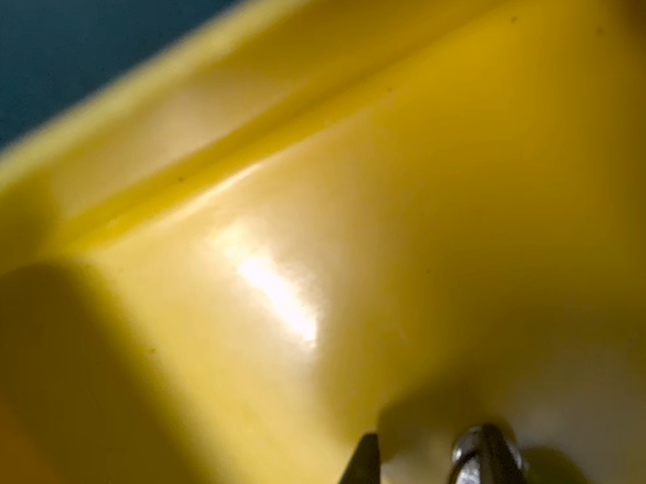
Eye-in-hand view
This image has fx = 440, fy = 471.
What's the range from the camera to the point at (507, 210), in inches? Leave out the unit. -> 3
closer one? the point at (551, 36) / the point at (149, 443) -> point at (551, 36)
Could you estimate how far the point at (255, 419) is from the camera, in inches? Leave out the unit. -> 4
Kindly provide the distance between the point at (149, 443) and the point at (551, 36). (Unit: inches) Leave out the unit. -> 5
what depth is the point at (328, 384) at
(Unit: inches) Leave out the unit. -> 4
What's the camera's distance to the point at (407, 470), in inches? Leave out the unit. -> 4
